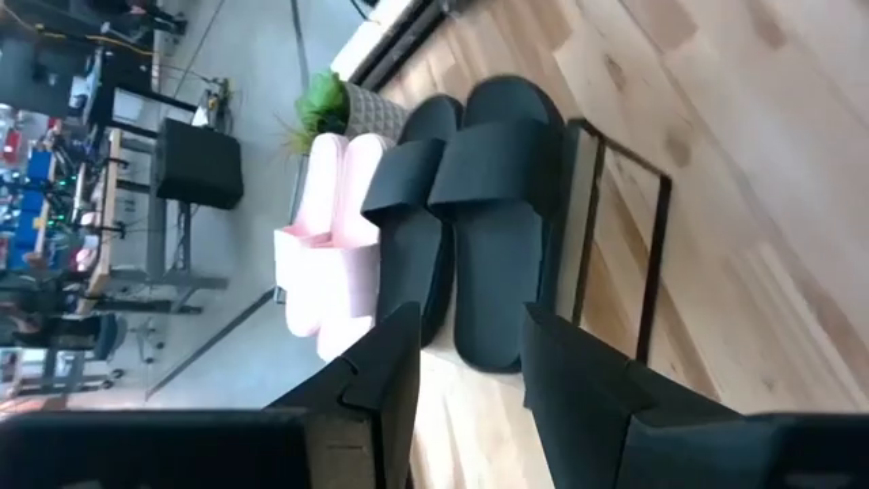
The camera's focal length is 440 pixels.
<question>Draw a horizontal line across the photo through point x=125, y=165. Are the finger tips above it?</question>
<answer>No.</answer>
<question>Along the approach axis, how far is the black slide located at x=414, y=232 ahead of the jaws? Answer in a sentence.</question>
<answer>Moving straight along its axis, the tool tip reaches the level of the black slide located at x=414, y=232 after 29 centimetres.</answer>
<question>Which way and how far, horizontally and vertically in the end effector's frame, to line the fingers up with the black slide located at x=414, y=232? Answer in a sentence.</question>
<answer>The sideways and vertical offset from the gripper's axis to the black slide located at x=414, y=232 is 3 centimetres to the left and 7 centimetres down.</answer>
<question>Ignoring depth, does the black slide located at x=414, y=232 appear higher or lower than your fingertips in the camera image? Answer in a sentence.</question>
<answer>In the camera image, the black slide located at x=414, y=232 appears higher than the fingertips.</answer>
